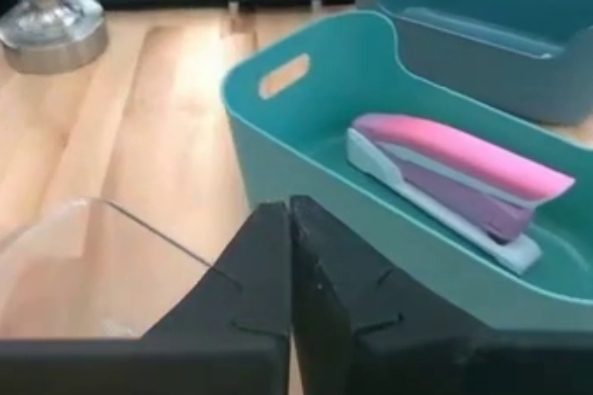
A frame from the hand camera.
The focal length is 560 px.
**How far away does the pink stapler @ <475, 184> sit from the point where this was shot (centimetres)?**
39.0 centimetres.

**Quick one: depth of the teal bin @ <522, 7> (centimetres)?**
63.1 centimetres.

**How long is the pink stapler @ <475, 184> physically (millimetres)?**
153 millimetres.

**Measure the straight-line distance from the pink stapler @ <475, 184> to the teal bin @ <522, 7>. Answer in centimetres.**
33.7 centimetres.

